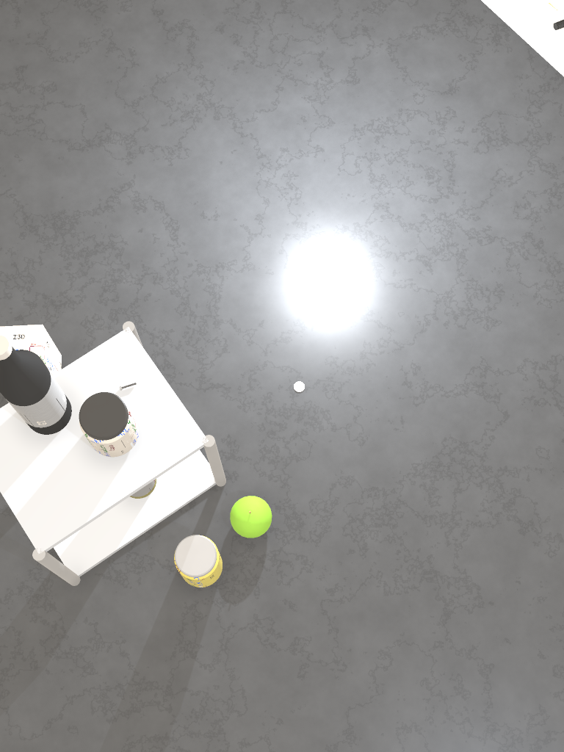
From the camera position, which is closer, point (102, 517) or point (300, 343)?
point (102, 517)

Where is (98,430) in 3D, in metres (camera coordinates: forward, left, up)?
(1.568, 0.278, -0.083)

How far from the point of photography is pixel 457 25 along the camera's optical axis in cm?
225.5

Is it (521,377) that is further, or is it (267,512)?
(521,377)

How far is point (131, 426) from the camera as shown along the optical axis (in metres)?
1.60

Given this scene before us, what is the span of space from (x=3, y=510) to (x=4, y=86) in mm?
926

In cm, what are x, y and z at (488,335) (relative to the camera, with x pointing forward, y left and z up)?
(201.3, -40.1, 7.9)

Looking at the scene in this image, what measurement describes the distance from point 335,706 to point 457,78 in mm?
1306

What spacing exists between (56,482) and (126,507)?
0.27 metres

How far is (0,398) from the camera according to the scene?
1986mm

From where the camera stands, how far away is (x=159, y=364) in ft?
6.57

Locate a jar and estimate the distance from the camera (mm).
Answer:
(198,561), 1759 mm

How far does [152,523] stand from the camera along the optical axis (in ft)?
6.19

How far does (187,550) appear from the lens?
5.793 ft

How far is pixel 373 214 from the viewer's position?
6.906 feet

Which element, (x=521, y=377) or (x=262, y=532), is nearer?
(x=262, y=532)

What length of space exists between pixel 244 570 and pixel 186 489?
0.18 metres

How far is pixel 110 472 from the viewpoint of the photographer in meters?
1.65
